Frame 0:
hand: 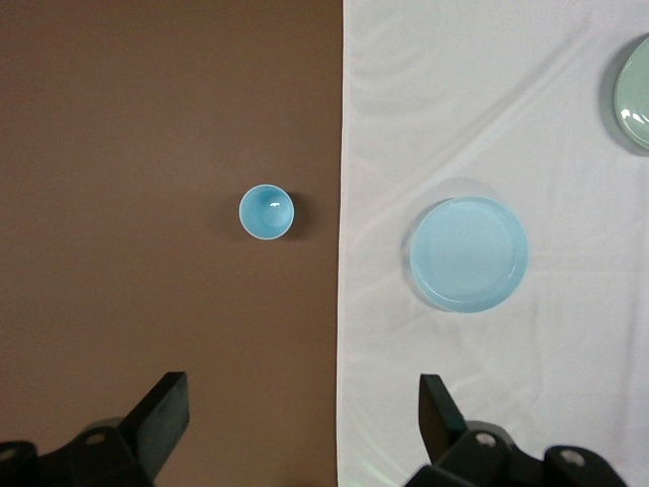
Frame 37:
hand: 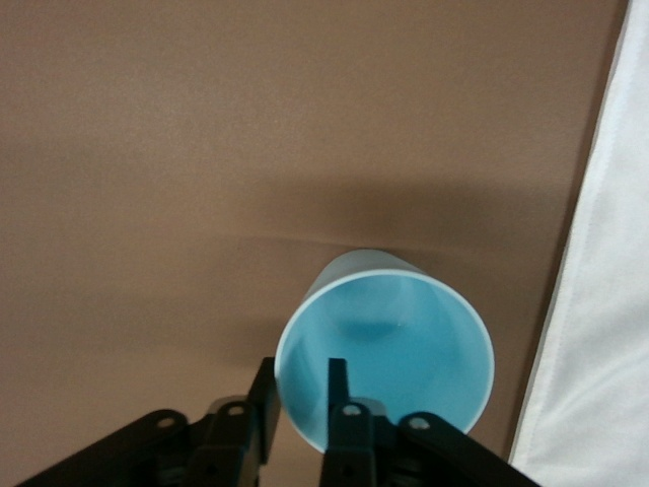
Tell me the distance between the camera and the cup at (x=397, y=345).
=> ~0.209 meters.
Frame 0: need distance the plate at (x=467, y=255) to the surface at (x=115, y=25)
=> ~0.654 meters.
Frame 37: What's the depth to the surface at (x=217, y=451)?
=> ~0.092 meters.
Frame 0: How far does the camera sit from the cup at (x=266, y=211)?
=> ~0.626 meters.
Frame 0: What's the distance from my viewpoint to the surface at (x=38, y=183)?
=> ~0.627 meters.
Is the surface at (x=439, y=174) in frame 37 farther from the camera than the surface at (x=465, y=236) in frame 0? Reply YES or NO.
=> NO.
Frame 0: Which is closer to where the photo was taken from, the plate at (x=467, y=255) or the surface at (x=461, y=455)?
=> The surface at (x=461, y=455).
